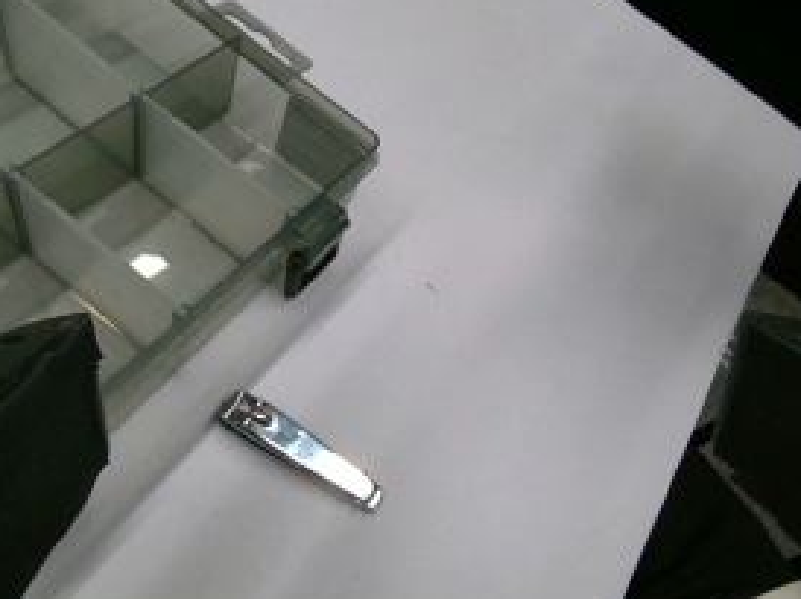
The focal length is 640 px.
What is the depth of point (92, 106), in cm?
21.8
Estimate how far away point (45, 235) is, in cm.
18.8
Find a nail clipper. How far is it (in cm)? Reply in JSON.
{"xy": [299, 451], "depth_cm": 19.9}
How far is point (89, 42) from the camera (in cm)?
25.5
